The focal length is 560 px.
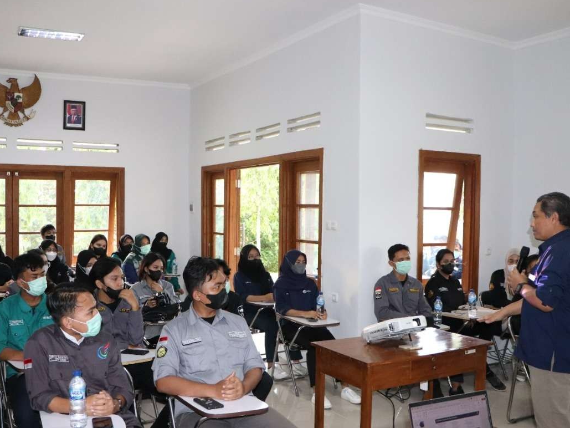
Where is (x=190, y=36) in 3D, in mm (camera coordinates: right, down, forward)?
(-1127, -2122, 6640)

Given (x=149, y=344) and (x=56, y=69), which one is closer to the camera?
(x=149, y=344)

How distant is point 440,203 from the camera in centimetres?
651

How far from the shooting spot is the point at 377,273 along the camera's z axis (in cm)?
572

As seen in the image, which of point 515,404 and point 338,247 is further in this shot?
point 338,247

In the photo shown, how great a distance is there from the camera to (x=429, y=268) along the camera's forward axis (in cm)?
647

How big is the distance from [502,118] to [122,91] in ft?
18.8

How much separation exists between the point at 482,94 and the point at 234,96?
10.9ft

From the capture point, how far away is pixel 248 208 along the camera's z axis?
7.89 m

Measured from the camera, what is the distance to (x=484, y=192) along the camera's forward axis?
6582 mm

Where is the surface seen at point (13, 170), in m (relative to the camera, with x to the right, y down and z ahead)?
(-4.17, -0.67, 8.36)

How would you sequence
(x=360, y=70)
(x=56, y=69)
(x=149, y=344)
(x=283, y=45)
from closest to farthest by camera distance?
(x=149, y=344) → (x=360, y=70) → (x=283, y=45) → (x=56, y=69)

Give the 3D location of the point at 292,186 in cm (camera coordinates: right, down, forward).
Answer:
(9, -34, 685)

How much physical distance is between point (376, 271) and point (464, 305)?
0.94 m

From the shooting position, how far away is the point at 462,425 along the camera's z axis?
2.02 meters

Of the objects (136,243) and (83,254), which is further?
(136,243)

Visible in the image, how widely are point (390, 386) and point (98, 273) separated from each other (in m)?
2.18

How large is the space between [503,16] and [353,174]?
2249mm

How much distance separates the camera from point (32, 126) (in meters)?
8.40

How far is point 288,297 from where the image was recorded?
5.59 metres

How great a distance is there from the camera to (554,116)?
6.37 meters

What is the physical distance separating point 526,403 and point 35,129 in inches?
295

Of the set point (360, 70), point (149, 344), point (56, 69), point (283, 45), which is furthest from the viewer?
point (56, 69)
